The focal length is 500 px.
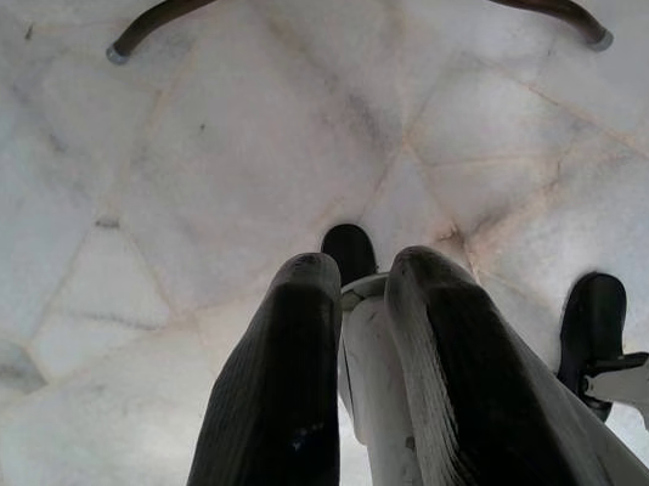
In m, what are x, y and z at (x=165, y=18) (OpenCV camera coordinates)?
(-0.176, -0.250, 0.551)

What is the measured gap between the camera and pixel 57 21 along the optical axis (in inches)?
25.42

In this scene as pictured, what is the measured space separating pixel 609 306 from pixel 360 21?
472mm

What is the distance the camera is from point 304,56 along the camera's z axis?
0.631 meters

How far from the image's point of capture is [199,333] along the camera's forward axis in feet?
2.128

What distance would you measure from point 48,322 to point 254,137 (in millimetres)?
364

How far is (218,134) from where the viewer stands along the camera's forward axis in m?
0.638

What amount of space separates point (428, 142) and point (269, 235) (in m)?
0.234

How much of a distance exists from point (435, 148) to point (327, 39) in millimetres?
196

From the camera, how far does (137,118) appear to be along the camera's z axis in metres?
0.642

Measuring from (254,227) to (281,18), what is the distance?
0.269 meters

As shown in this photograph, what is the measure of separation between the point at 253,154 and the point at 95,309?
11.37 inches

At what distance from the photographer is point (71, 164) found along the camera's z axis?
2.131ft

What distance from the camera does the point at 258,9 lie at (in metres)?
0.630

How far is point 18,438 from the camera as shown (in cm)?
66.6

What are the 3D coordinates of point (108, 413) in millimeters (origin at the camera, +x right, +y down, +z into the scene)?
(-283, 224, 659)

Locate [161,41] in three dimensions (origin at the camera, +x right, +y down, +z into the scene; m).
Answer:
(-0.210, -0.258, 0.637)

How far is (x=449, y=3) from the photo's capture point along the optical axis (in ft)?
2.049
